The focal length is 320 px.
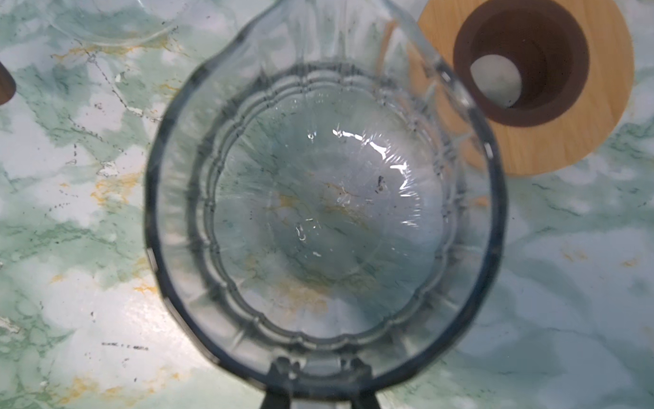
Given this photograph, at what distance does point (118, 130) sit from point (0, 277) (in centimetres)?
10.7

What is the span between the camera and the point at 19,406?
17.7cm

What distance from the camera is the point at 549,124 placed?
0.147 m

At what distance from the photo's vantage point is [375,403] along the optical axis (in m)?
0.073

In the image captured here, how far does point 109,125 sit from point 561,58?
24.3cm

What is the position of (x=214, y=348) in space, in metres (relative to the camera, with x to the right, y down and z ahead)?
(-0.024, 0.029, 0.069)

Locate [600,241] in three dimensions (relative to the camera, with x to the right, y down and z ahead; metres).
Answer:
(0.139, 0.018, 0.169)

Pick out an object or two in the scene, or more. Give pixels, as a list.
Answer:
- wooden ring (524, 65)
- clear glass carafe (325, 213)

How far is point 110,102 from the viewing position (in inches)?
7.25

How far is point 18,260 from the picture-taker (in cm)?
18.1

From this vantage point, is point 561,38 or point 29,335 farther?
point 29,335

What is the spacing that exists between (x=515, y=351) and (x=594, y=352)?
3.8 cm

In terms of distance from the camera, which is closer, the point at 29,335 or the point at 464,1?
the point at 464,1

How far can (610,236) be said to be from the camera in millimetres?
169

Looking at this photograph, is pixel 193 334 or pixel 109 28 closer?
pixel 193 334

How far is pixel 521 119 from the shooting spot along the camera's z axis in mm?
147

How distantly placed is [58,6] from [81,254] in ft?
0.477

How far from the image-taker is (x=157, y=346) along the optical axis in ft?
0.575
